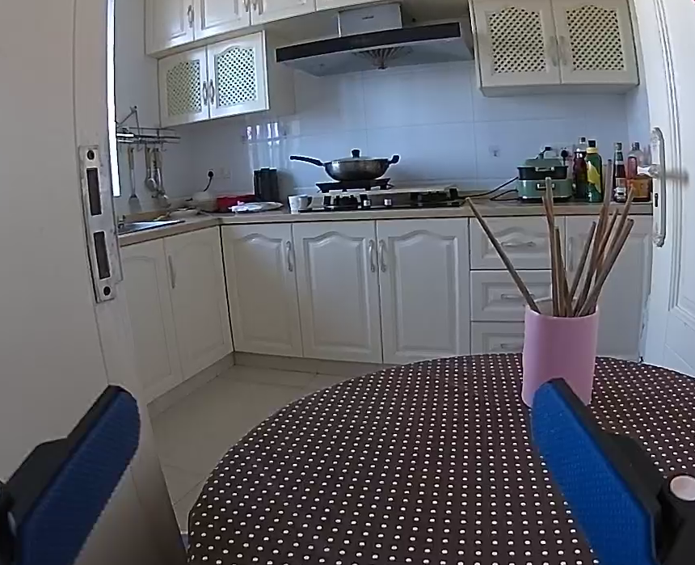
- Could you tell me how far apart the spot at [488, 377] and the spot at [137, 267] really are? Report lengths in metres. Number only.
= 1.60
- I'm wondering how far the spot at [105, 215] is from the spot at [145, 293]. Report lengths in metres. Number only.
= 1.58
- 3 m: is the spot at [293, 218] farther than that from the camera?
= No
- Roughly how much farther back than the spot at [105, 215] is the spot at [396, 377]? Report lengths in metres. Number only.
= 0.20
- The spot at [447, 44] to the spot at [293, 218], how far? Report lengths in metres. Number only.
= 1.05
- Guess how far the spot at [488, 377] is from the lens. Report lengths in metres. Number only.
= 0.59
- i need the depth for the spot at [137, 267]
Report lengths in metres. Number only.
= 1.84
